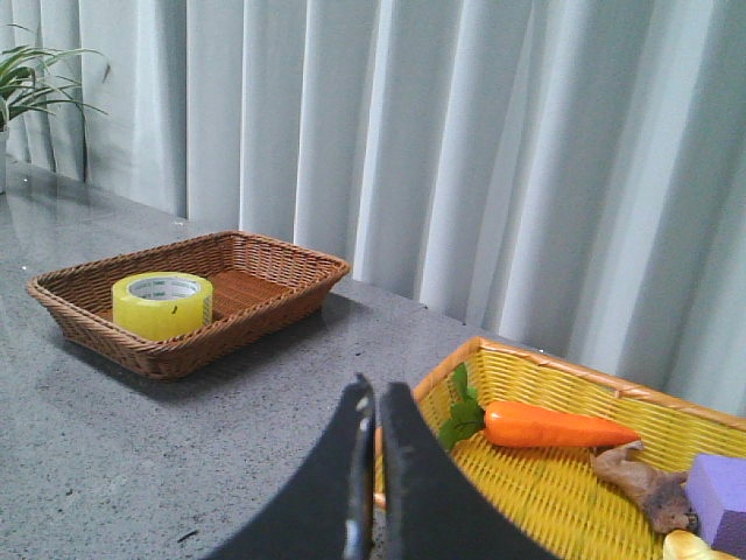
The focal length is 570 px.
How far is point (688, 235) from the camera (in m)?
0.650
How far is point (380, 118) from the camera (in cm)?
80.3
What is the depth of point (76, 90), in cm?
125.6
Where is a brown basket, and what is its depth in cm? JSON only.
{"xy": [271, 282], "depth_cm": 84.9}
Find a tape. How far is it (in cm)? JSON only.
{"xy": [159, 306], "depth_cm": 62.7}
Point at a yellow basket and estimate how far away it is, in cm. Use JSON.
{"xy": [548, 489], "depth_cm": 49.0}
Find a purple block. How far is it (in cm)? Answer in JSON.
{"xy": [716, 484], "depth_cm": 43.0}
